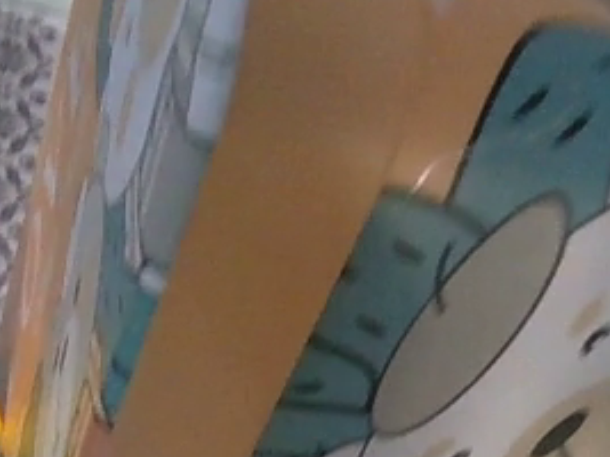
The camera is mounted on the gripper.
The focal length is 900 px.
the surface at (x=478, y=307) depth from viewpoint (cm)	8.3
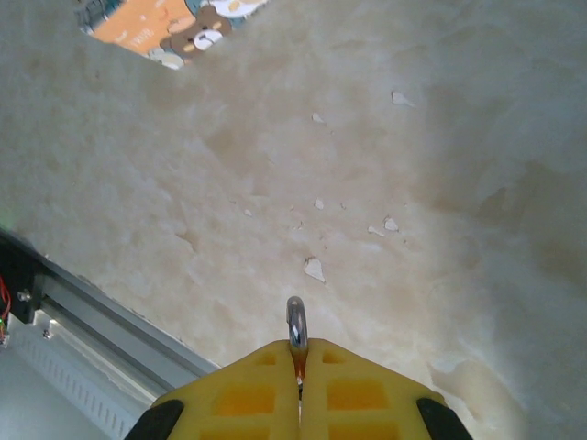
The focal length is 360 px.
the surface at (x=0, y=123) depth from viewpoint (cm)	41.7
